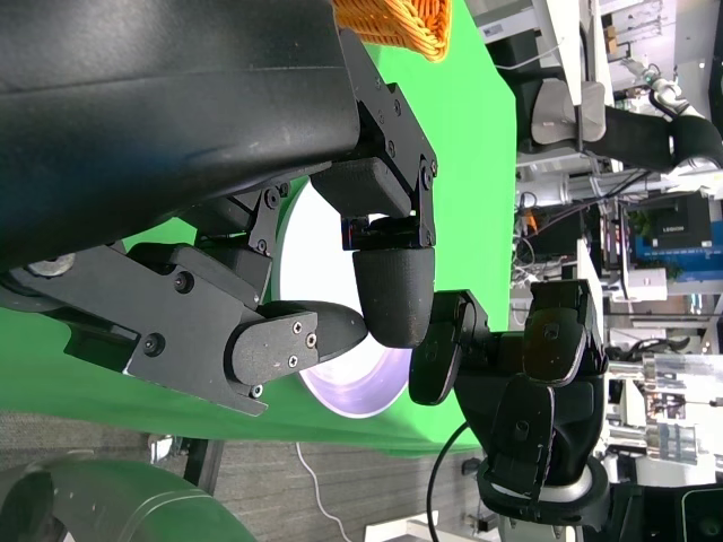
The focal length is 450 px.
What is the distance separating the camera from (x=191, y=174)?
0.213 feet

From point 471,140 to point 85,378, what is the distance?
0.562m

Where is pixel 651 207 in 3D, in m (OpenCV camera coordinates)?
(1.953, -0.450, 3.033)

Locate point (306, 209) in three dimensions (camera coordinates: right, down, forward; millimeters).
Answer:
(-46, -45, 321)

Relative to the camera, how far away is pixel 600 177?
8.431 ft

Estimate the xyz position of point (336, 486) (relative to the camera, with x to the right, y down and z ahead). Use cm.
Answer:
(-11.6, 74.2, 152.4)

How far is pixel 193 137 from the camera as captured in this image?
0.063 metres

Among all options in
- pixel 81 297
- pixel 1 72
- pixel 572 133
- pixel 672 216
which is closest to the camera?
pixel 1 72

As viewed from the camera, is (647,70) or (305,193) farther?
(647,70)

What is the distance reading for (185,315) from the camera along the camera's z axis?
3.48 inches

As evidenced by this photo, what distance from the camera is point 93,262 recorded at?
0.242 feet

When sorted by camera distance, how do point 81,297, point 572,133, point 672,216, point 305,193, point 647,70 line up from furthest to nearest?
point 672,216
point 647,70
point 572,133
point 305,193
point 81,297

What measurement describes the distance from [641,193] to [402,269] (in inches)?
121.19

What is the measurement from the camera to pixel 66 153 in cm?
5.3

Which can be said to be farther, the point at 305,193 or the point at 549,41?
the point at 549,41

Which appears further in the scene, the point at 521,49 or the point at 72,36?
the point at 521,49

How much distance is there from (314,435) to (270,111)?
332 millimetres

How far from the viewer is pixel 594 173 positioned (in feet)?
8.384

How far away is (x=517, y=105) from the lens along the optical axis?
1.794m

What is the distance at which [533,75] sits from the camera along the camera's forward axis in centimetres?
166.9

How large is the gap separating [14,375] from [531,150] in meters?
2.034

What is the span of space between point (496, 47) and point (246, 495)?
1478 millimetres

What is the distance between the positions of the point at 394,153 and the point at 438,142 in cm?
44.6
